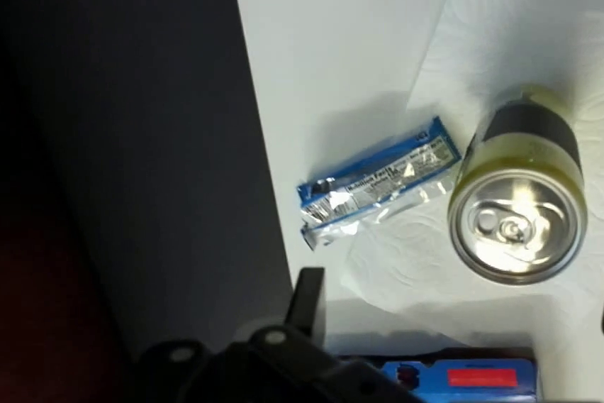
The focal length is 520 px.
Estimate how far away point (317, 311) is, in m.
0.134
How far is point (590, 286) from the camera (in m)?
0.373
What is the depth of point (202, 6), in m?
0.578
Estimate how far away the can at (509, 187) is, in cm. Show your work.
True span ≈ 5.2 cm
Edges: (451, 195), (582, 179)
Span in pixels = sqrt((582 - 451)^2 + (195 - 179)^2) = 132 px
Depth = focal length * true span / span in pixels = 520 * 5.2 / 132 = 20.5 cm
